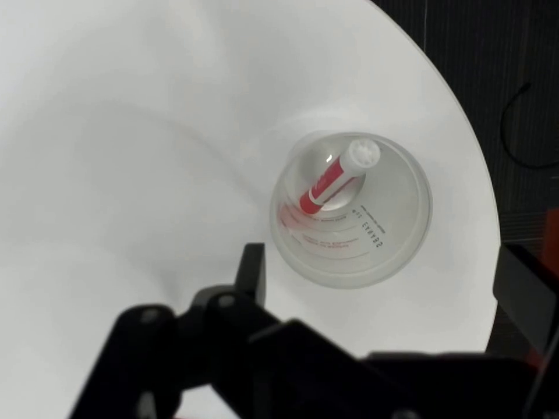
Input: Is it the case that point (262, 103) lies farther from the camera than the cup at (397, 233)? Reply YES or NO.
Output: YES
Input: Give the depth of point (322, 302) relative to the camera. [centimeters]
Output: ~38.1 cm
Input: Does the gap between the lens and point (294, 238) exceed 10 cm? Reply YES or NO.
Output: YES
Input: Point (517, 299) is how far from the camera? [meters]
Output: ~0.139 m
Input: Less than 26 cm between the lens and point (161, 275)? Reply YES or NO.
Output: NO
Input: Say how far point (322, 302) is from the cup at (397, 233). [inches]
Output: ~5.5 in
